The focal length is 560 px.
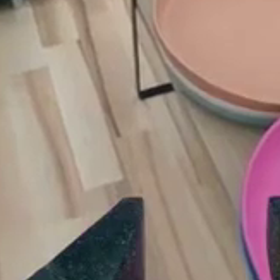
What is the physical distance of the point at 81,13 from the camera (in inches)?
28.17

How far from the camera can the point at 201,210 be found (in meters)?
0.548

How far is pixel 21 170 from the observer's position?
583 millimetres

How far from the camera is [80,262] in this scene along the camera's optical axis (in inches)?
3.05

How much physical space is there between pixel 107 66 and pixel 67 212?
0.194m

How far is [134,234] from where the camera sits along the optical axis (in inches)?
3.50

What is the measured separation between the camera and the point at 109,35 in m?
0.691

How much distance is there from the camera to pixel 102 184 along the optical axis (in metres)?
0.569

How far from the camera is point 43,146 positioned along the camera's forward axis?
1.964 ft

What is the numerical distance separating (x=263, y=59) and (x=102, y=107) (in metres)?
0.223

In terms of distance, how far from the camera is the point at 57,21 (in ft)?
2.325

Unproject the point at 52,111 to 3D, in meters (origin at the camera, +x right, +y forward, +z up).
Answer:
(-0.097, 0.626, 0.033)

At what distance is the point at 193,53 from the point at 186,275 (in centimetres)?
20.1

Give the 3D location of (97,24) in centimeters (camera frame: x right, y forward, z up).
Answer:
(-5.3, 70.2, 14.5)

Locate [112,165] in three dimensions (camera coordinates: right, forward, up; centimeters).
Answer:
(-2.8, 58.1, -2.6)
